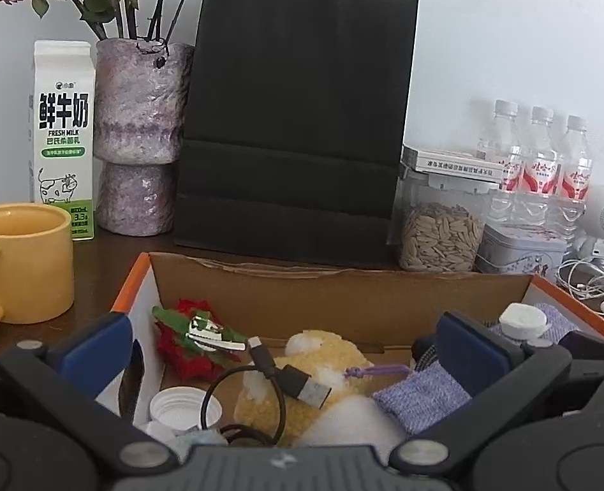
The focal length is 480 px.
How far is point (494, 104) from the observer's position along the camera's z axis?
0.624 metres

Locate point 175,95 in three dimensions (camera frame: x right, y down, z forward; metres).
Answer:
(-0.149, -0.175, 0.527)

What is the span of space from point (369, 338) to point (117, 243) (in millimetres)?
327

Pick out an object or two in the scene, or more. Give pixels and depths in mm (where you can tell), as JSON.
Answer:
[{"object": "yellow plush toy", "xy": [320, 353], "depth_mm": 265}, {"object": "black USB cable", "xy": [282, 379]}, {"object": "yellow mug", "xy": [17, 264], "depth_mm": 314}, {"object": "cardboard box", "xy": [339, 283], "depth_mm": 359}, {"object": "white bottle cap", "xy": [186, 407], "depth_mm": 255}]

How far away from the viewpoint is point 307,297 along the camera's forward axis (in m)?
0.359

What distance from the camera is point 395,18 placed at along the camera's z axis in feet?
1.594

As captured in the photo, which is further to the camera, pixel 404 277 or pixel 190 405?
pixel 404 277

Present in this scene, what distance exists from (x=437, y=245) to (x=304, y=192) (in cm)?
17.2

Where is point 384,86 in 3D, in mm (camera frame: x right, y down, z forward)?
(95, -178, 511)

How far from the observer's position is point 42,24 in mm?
580

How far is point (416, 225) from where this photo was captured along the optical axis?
557 millimetres

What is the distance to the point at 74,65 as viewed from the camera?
46.5 cm

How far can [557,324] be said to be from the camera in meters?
0.256

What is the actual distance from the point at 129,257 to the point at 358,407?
0.363 meters

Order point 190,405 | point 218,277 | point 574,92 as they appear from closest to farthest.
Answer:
point 190,405 → point 218,277 → point 574,92

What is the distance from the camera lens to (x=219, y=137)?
534mm

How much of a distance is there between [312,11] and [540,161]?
0.375m

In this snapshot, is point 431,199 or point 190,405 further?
point 431,199
